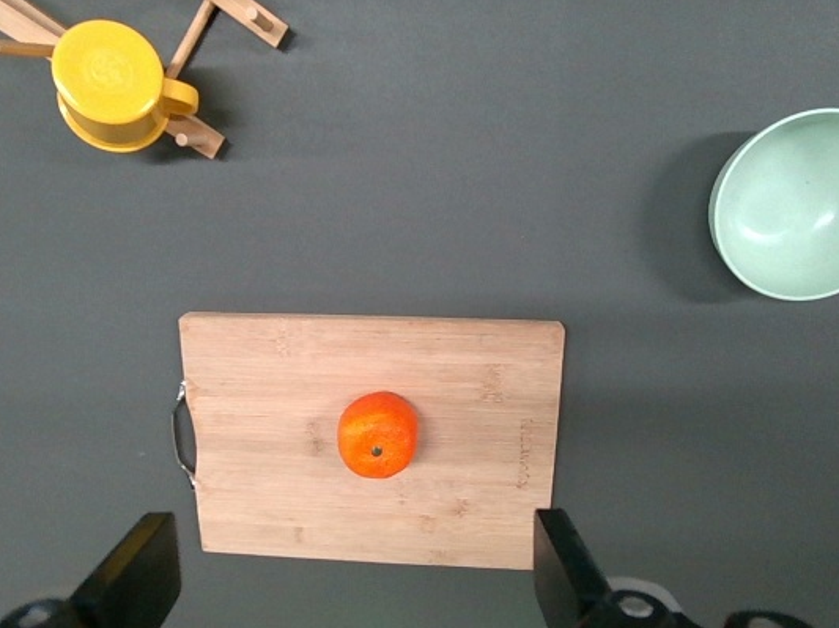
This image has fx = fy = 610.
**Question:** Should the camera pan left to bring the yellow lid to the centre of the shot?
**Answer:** Yes

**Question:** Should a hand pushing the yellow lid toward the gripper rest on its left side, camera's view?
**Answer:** Yes

